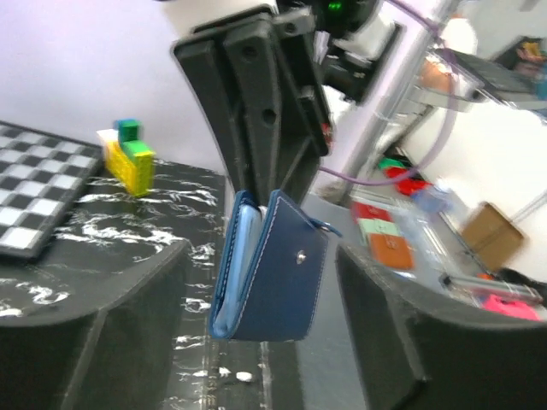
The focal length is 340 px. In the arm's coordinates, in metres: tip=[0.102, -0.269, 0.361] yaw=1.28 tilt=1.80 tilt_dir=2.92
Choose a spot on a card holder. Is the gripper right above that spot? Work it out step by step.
Card holder: pixel (265, 299)
Spot straight below the gripper: (253, 272)
Error right in the image ~ 0.011 m
Error up in the image ~ -0.001 m
Image right, in the arm's axes = (cos(yaw), sin(yaw)) = (cos(1.28), sin(1.28)) = (0.287, 0.958)
Image up, in the arm's axes = (-sin(yaw), cos(yaw)) = (-0.958, 0.287)
Move = error right * image right + error up * image up = 0.011 * (0.287, 0.958) + (-0.001) * (-0.958, 0.287) = (0.004, 0.010) m
New position = tip + move = (0.102, -0.269) + (0.004, 0.010) = (0.106, -0.259) m
Length of the move = sqrt(0.004**2 + 0.010**2) = 0.011 m
Lined up (within 0.02 m)? 0.011 < 0.02, so yes
